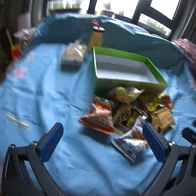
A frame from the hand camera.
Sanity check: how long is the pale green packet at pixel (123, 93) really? Looks like 8.0 cm.
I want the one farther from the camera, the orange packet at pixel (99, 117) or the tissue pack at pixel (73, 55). The tissue pack is more distant.
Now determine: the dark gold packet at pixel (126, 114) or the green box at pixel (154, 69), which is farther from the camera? The farther one is the green box.
